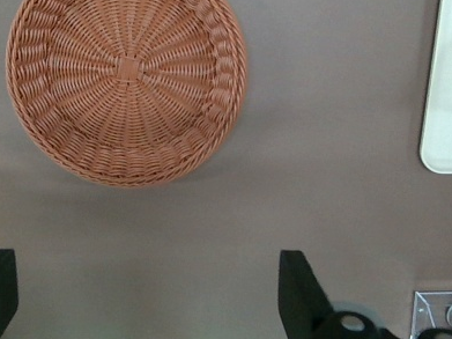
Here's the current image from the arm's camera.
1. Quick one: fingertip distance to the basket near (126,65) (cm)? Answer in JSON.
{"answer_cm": 43.9}
